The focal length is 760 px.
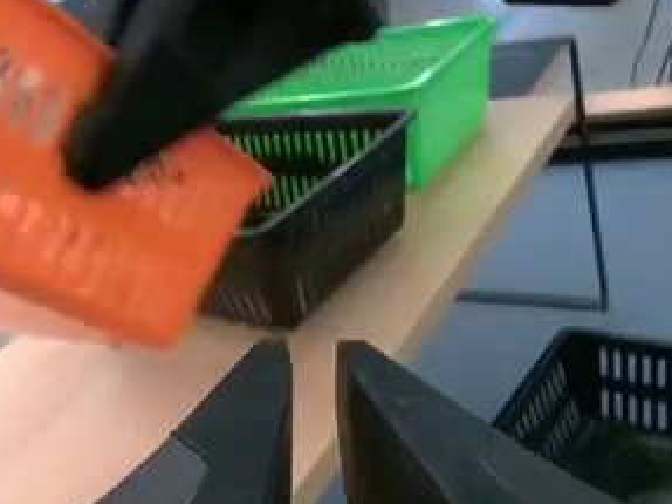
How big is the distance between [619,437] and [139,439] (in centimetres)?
26.4

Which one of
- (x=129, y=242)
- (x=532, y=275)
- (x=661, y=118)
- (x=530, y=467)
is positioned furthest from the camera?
(x=661, y=118)

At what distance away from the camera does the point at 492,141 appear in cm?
42.9

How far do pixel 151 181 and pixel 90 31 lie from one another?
39mm

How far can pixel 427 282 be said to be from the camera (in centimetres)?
31.5

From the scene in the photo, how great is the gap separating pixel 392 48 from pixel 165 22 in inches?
13.01

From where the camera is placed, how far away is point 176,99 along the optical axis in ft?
0.557

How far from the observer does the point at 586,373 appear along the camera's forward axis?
0.417 m

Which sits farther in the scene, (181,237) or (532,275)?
(532,275)

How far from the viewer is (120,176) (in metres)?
0.169

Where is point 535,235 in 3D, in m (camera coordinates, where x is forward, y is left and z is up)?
(0.625, -0.155, 0.013)

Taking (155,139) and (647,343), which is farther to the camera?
(647,343)

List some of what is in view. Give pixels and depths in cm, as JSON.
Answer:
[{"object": "black basket", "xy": [303, 205], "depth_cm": 28.6}]

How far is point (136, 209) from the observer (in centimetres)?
18.0

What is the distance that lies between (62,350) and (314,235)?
0.435ft

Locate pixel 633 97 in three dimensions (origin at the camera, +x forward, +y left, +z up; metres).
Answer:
(0.817, -0.300, 0.158)

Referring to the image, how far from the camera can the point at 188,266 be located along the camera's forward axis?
0.195m

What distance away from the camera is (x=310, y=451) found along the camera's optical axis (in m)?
0.240
